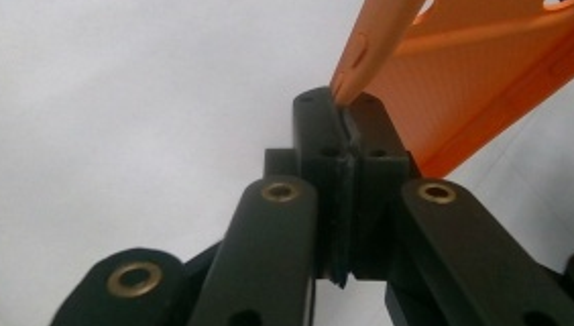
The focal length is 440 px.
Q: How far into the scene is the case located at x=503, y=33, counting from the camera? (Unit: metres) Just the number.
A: 0.123
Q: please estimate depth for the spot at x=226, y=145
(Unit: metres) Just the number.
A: 0.258
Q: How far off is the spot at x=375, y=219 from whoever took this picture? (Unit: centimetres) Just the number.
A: 9.0
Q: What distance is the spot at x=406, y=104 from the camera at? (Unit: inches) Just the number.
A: 5.8
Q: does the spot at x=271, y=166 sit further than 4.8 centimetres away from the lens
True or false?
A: true
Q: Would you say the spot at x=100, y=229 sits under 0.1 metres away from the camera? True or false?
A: false
